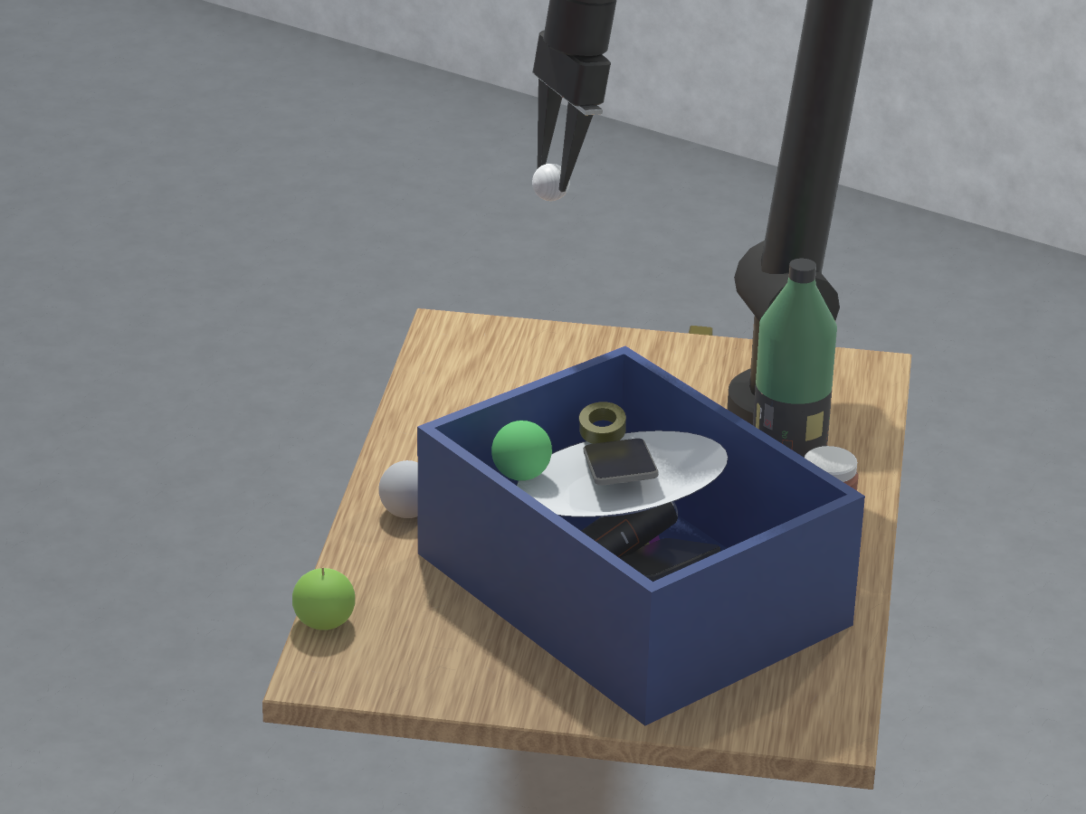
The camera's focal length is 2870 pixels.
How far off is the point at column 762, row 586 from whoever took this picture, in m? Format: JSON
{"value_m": 3.03}
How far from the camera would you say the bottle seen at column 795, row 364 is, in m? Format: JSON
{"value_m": 3.24}
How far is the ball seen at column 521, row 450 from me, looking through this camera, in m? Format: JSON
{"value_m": 3.16}
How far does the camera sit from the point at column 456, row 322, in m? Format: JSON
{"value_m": 3.72}
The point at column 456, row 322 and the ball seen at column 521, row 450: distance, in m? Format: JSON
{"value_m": 0.59}
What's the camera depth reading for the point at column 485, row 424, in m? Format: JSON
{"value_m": 3.23}
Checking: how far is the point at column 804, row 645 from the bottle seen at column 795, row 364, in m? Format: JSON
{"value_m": 0.33}
